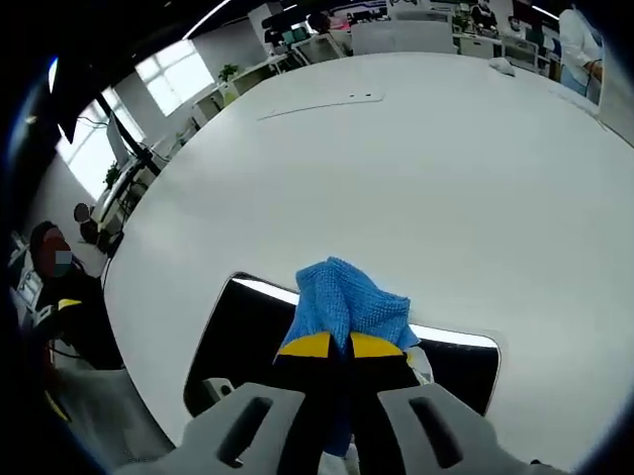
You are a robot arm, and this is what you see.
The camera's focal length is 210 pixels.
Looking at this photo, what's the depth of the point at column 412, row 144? 8.7in
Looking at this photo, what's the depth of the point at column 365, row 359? 3.1in
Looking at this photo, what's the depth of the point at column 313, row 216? 8.1in
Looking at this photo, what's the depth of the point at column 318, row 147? 10.9in
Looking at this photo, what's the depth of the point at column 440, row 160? 7.6in
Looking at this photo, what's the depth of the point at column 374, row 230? 6.9in
